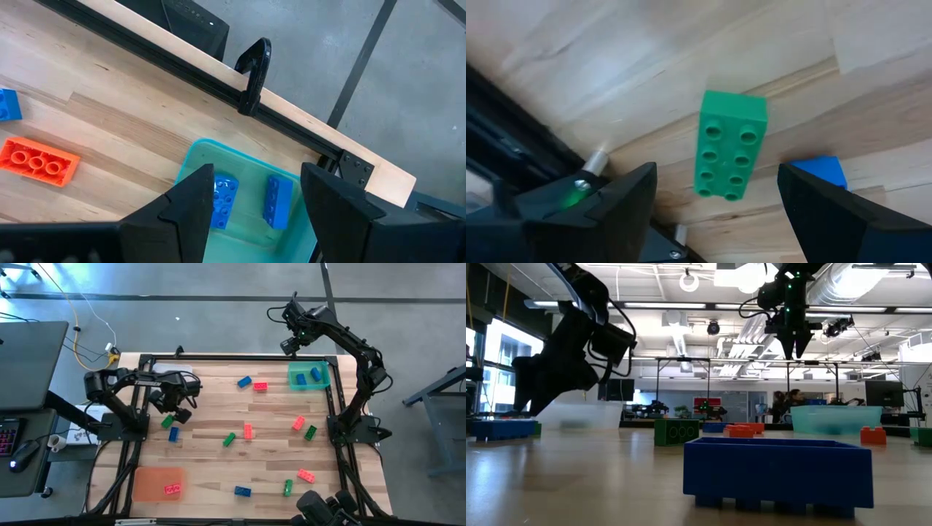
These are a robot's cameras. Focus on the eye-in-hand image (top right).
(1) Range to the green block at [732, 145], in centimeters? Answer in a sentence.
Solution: The estimated depth of the green block at [732, 145] from the camera is 12 centimeters.
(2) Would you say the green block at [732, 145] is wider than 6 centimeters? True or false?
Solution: False.
